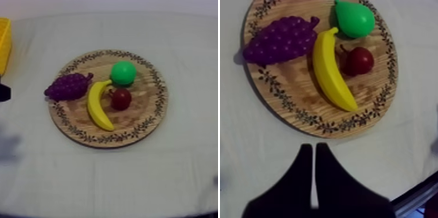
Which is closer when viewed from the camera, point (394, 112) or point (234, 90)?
point (234, 90)

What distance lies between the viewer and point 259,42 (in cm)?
30.9

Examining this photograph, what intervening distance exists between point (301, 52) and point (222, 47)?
0.425ft

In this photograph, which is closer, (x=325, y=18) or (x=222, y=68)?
(x=222, y=68)

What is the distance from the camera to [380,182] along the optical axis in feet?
1.426

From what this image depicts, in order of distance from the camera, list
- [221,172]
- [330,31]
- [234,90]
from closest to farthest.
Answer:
[221,172]
[234,90]
[330,31]

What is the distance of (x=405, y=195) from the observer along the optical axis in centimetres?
46.9

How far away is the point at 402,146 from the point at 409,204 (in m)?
0.143

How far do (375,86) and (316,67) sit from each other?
0.143 m

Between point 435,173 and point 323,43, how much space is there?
0.441 metres

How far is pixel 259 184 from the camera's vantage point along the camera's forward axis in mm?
319

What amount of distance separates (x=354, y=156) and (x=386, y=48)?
0.252 meters

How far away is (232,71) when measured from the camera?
1.065ft

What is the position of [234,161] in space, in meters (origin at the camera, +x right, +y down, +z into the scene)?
(-0.141, 0.079, 0.308)

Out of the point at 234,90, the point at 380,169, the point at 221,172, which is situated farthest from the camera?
the point at 380,169

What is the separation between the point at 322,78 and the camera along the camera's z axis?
0.374 m

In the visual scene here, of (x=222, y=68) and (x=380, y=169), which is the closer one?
(x=222, y=68)

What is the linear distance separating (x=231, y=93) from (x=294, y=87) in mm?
105

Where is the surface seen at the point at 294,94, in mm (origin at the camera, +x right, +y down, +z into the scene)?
(-58, -23, 368)

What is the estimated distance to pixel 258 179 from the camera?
320 millimetres

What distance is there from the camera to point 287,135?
0.356m

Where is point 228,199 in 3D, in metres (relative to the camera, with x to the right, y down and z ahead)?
(-0.148, 0.136, 0.291)

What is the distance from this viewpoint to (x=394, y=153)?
46.3cm
